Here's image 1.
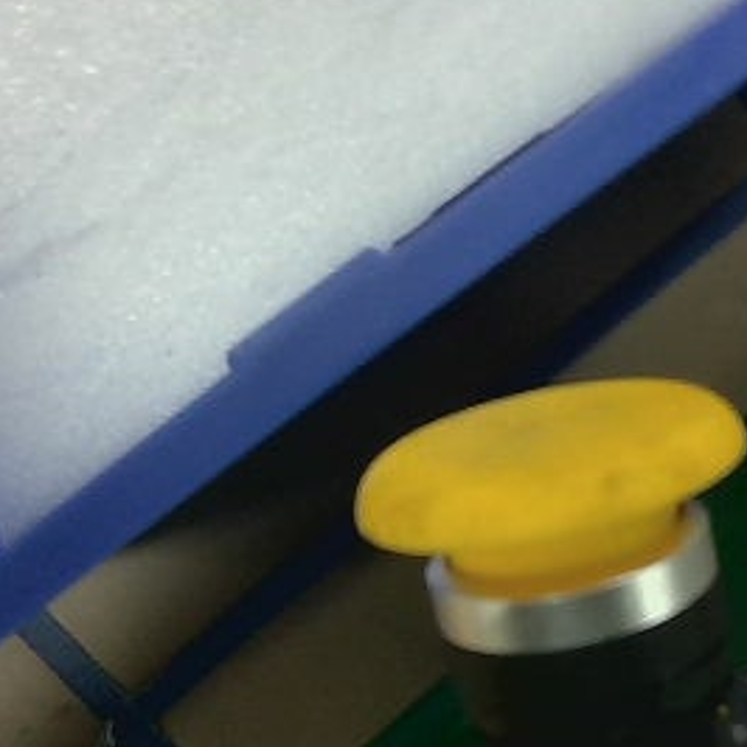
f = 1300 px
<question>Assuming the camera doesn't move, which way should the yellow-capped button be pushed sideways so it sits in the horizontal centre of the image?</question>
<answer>left</answer>
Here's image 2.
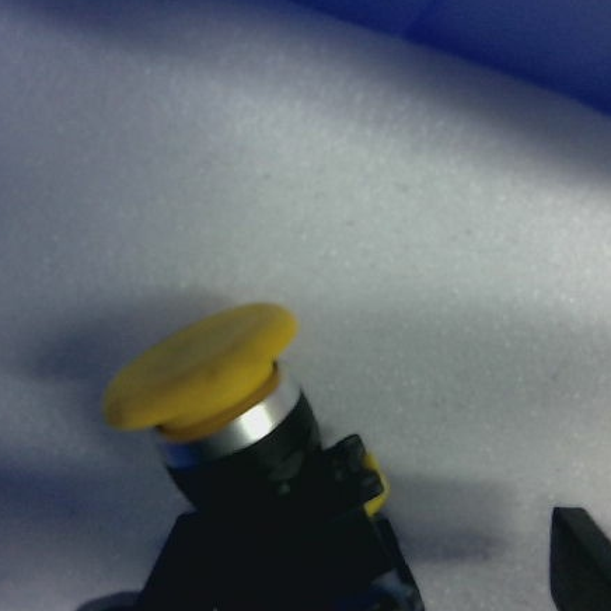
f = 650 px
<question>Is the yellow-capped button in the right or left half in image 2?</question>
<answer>left</answer>
